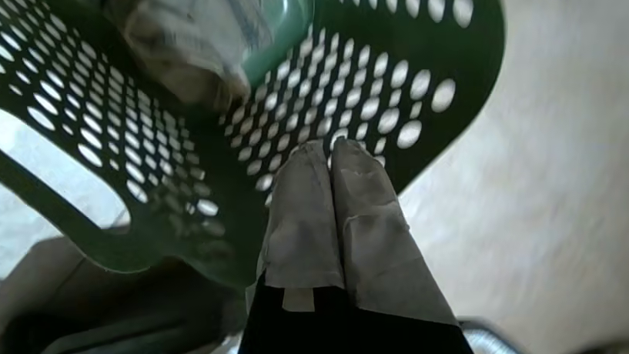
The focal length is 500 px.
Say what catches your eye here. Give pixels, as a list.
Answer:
- pale grey garment (193, 28)

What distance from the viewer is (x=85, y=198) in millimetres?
594

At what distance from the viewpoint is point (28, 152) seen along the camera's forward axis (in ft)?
1.82

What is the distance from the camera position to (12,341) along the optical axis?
60.1cm

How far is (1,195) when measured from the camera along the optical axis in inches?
22.00

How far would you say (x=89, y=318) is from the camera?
0.65 metres
